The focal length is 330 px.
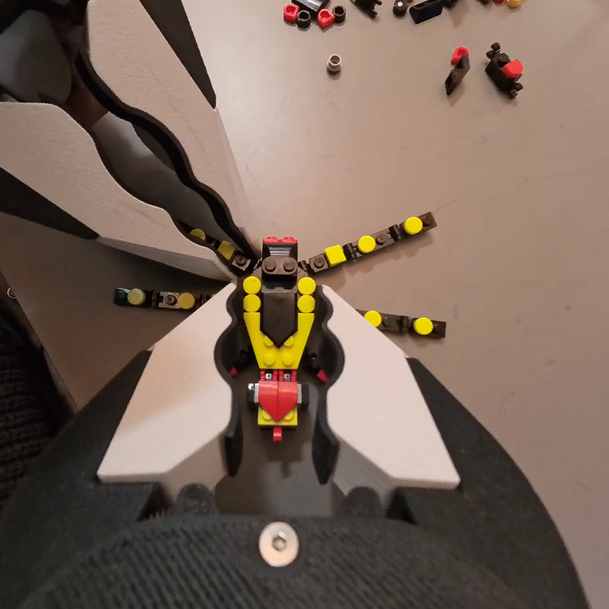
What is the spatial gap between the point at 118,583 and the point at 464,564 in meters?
0.05

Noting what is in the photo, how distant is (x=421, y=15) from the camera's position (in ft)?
0.63

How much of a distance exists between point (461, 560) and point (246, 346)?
118 mm

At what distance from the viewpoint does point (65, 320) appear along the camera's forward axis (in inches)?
6.02

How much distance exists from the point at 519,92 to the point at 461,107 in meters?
0.03

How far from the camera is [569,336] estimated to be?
0.17 meters

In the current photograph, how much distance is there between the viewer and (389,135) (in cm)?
18.3

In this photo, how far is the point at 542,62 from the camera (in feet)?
0.64

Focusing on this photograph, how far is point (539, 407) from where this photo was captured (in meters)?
0.17

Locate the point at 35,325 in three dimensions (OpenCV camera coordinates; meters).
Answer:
(-0.133, 0.011, 0.151)

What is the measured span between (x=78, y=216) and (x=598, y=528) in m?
0.25

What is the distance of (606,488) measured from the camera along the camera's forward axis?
16.1 centimetres

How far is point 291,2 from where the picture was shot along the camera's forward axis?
0.19m

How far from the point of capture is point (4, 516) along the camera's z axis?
0.169 feet

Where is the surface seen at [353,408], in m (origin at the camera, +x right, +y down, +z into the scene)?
(0.011, 0.025, 0.077)

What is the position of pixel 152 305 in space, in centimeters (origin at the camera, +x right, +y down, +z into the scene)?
(-7.6, 0.1, 15.6)

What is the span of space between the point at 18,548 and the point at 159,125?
11.9 centimetres
